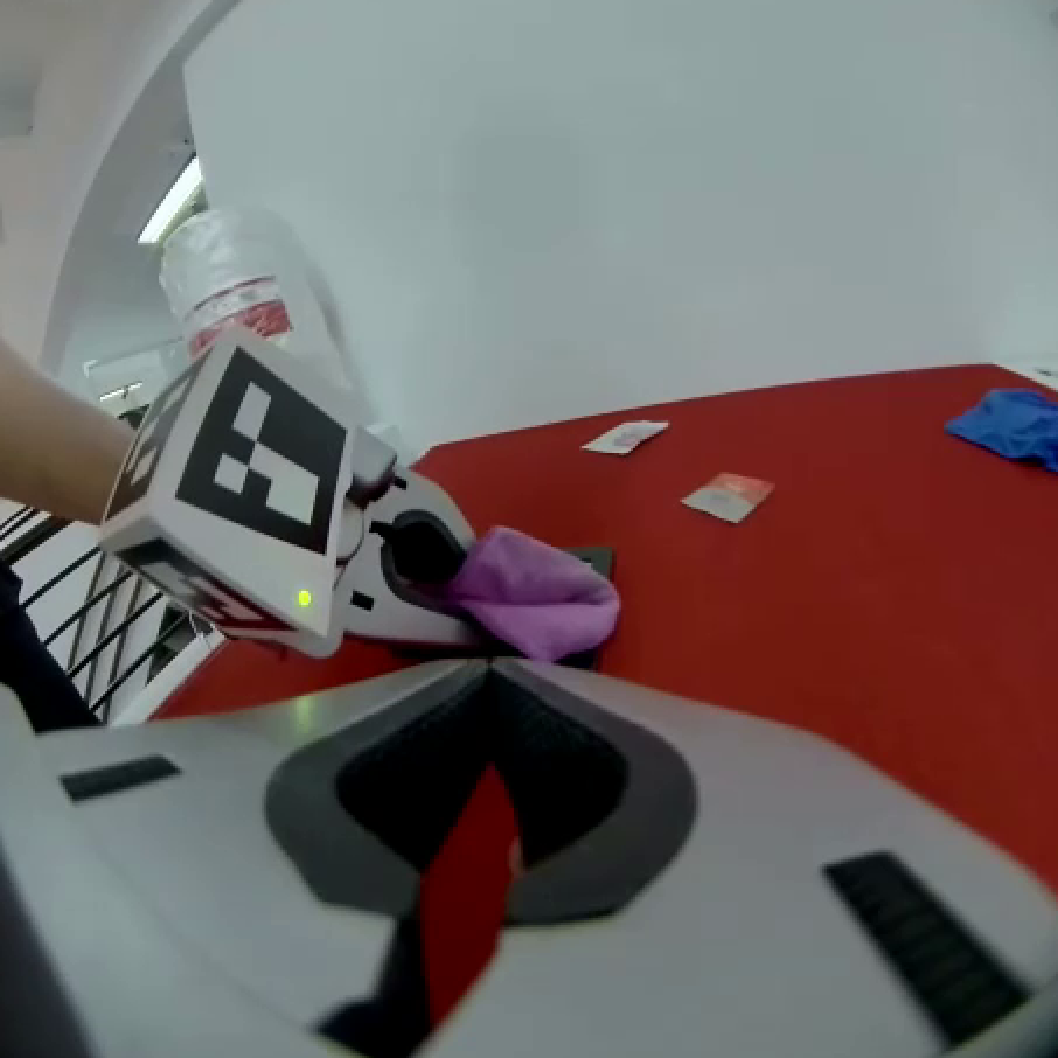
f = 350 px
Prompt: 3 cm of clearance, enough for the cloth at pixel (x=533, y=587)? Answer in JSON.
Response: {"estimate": false}

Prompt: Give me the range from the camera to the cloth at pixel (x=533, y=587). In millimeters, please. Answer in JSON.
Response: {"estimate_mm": 190}

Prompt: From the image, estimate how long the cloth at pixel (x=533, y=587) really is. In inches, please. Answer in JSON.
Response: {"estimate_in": 3.4}

